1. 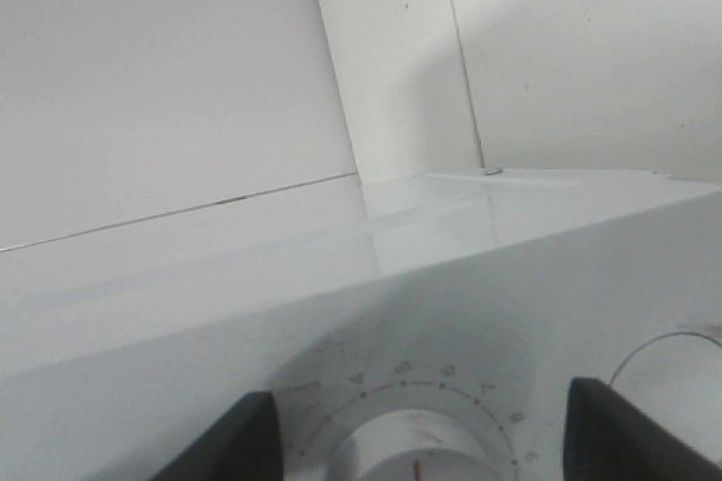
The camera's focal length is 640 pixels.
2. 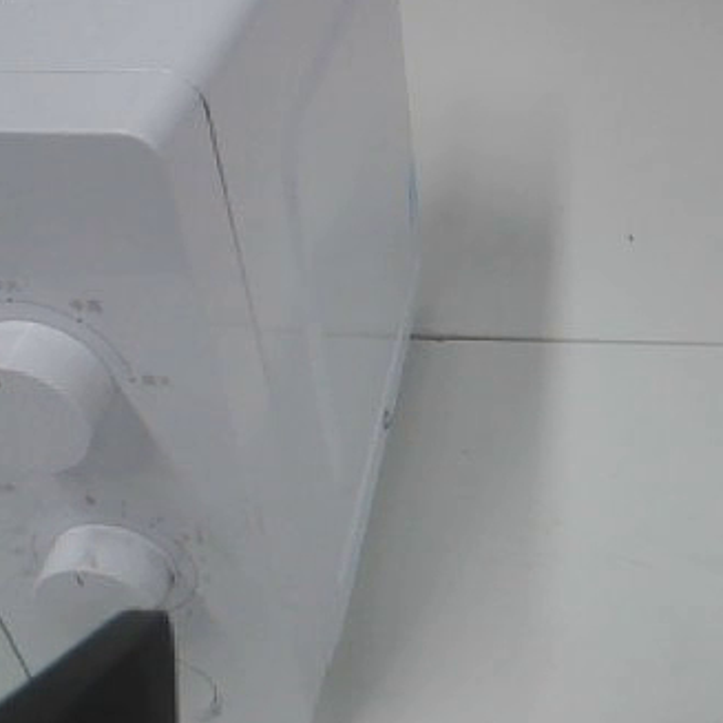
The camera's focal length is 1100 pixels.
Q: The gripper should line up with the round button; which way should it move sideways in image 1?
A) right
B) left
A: A
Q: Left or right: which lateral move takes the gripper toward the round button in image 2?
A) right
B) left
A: B
